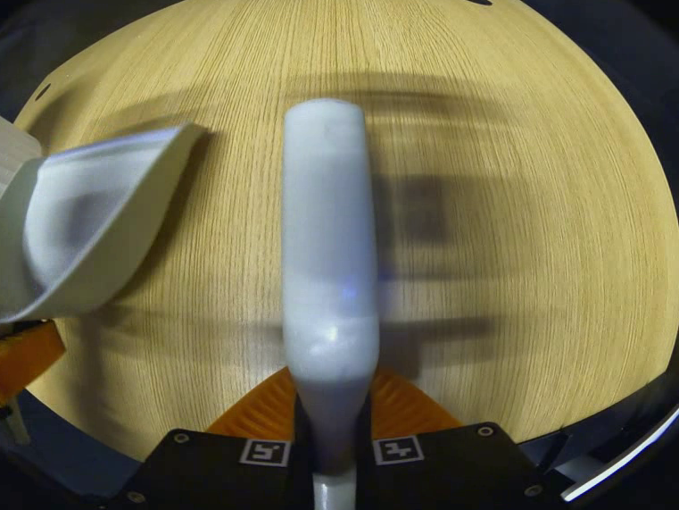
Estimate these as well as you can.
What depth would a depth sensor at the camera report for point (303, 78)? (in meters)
about 0.177 metres
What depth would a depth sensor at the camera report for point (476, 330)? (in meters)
about 0.142 metres
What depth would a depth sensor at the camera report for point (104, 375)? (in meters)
about 0.153 metres
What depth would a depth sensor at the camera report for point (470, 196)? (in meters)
about 0.155 metres
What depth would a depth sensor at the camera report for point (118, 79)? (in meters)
about 0.204 metres
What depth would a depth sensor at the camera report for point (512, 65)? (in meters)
about 0.171 metres
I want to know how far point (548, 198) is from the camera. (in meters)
about 0.149 metres
